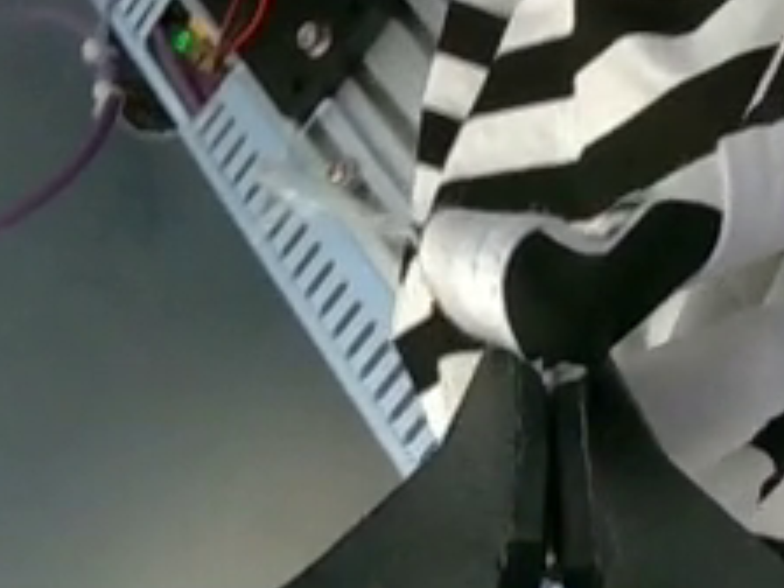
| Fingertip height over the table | 0.262 metres. |
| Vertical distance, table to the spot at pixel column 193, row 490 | 0.000 metres. |
